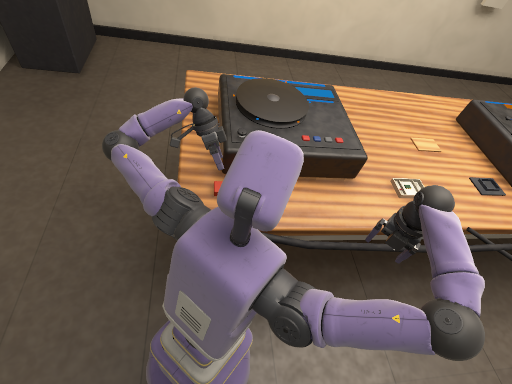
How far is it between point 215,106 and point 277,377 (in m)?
1.293

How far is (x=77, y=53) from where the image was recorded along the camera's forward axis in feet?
8.065

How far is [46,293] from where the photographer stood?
140.5 cm

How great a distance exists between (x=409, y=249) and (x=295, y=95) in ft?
2.598

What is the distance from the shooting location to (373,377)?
1.423m

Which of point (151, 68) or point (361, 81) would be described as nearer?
point (151, 68)

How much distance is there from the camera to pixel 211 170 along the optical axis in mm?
1082

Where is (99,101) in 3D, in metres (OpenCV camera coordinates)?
(-1.269, -0.734, 2.345)

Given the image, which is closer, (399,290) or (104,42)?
(399,290)

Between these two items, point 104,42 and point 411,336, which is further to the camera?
point 104,42

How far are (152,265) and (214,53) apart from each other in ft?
8.157

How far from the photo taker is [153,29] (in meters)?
3.041

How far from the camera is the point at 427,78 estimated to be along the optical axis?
3711 millimetres

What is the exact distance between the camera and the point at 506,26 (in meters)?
3.427

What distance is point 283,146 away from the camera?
1.520 feet

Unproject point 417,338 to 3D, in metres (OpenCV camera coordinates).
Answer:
(0.230, 0.208, 0.411)

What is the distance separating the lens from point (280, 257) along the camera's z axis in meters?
0.539

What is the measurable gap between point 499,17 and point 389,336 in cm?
449.3

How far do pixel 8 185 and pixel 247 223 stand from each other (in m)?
1.944

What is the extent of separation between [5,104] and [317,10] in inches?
116.63

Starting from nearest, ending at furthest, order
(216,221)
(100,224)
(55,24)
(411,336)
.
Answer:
(411,336), (216,221), (100,224), (55,24)

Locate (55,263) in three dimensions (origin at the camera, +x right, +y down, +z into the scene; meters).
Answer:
(-1.040, 0.371, 1.500)

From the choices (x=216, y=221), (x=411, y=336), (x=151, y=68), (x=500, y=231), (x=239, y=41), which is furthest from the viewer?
(x=239, y=41)
